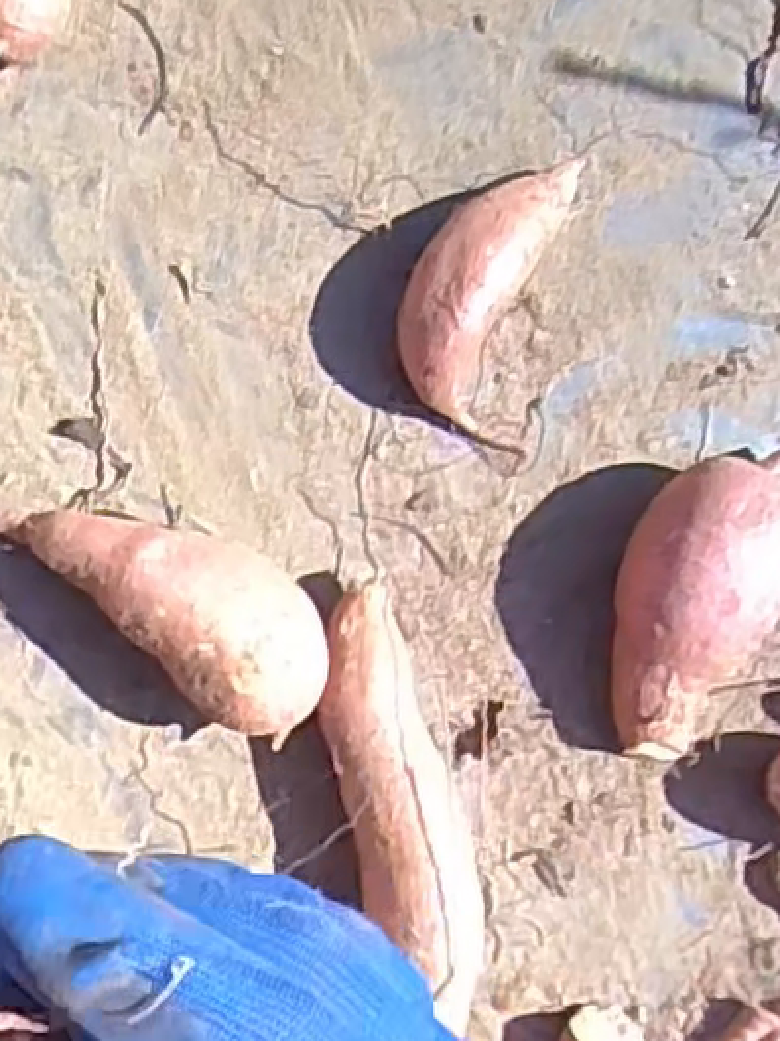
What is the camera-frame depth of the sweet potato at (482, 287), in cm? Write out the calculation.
Edge pixels: (573, 159), (458, 426)
Physical size parallel to the image plane ≈ 9.2 cm
Size in the image = √((573 − 458)² + (426 − 159)²) = 291 px
Focal length ≈ 1230 px
Depth = focal length × physical size / size in the image = 1230 × 9.2 / 291 = 38.9 cm
